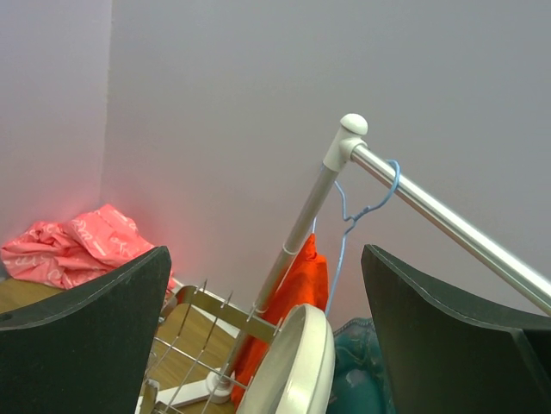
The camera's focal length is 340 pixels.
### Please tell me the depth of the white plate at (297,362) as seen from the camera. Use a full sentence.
The white plate at (297,362) lies at roughly 7.2 in from the camera.

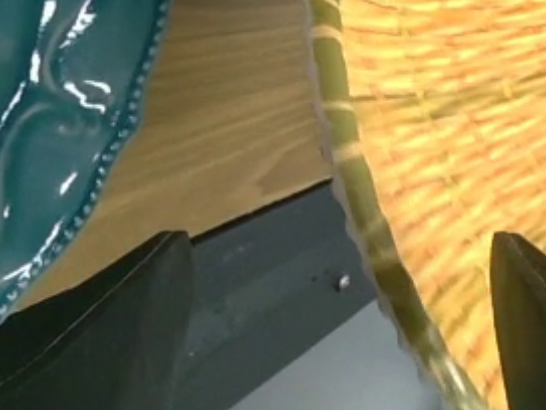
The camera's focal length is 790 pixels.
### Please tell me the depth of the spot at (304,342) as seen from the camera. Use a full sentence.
The spot at (304,342) lies at roughly 19.4 in from the camera.

